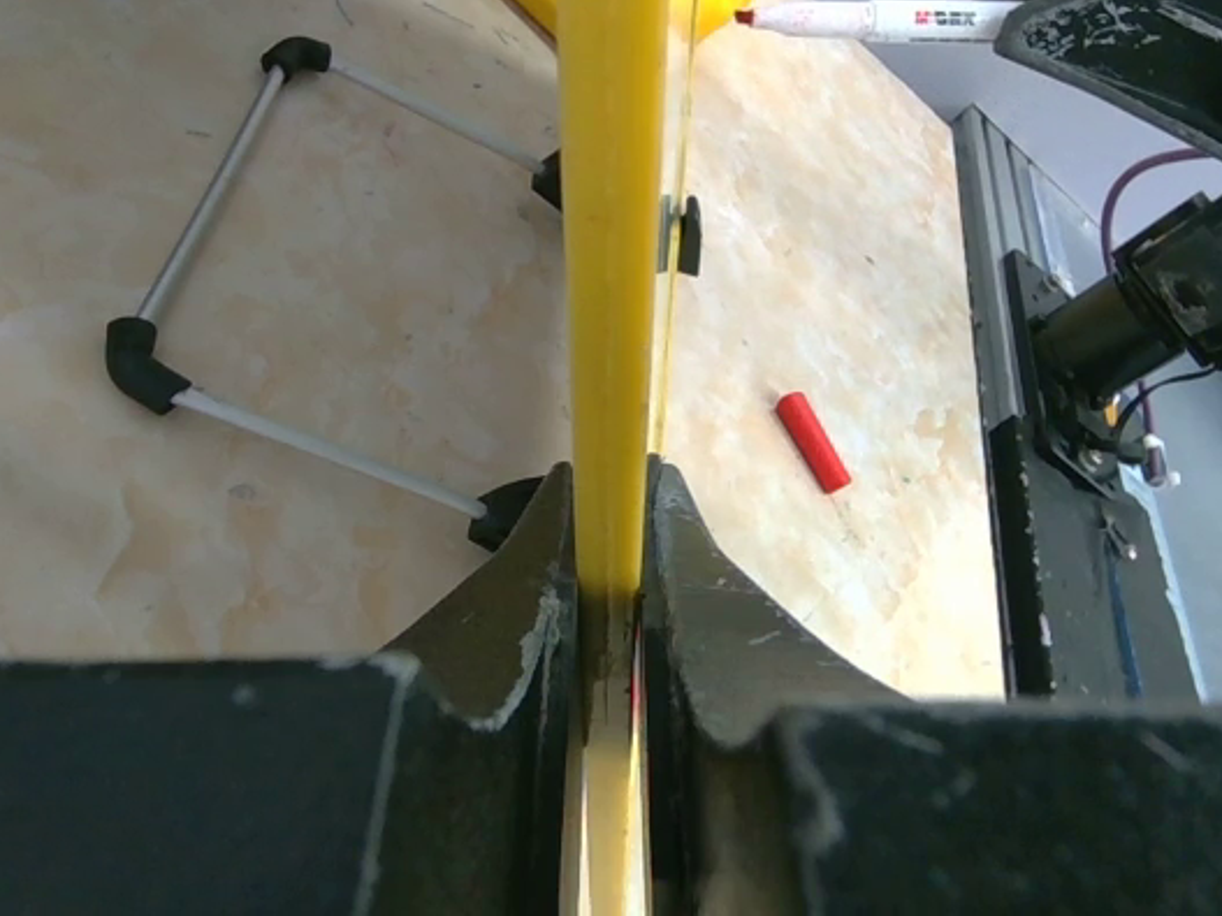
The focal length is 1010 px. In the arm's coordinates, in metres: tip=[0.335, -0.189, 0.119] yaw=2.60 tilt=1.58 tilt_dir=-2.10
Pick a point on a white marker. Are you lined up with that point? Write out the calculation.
White marker: at (877, 22)
Spot straight below the gripper: (332, 728)
Gap right in the picture ≈ 0.055 m
Gap up in the picture ≈ 0.136 m
Picture right, in the arm's axes = (cos(yaw), sin(yaw)) = (cos(2.60), sin(2.60)) = (-0.857, 0.516)
Picture up, in the arm's axes = (-sin(yaw), cos(yaw)) = (-0.516, -0.857)
Move = gap right · picture right + gap up · picture up = 0.055 · (-0.857, 0.516) + 0.136 · (-0.516, -0.857) = (-0.117, -0.088) m
New position = tip + move = (0.335, -0.189) + (-0.117, -0.088) = (0.218, -0.277) m
Length of the move = √((-0.117)² + (-0.088)²) = 0.146 m
Lined up (within 0.02 m)? 0.146 ≥ 0.02, so no
